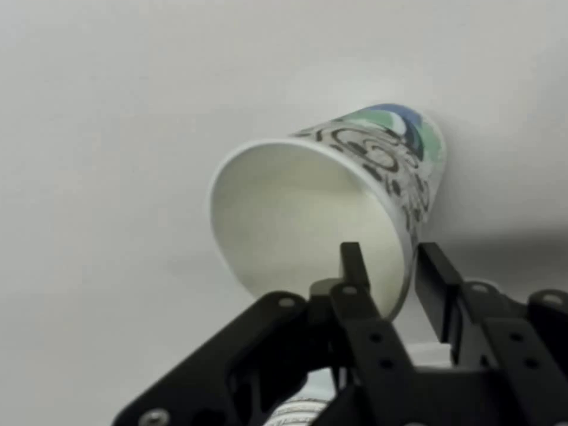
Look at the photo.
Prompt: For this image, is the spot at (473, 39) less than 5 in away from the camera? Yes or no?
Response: no

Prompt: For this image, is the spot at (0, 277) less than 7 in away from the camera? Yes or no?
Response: no

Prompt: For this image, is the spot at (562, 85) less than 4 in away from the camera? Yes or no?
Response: no

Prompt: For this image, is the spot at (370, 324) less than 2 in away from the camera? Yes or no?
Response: no

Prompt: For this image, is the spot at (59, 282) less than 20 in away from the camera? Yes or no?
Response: yes

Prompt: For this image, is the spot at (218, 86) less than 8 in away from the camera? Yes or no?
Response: no

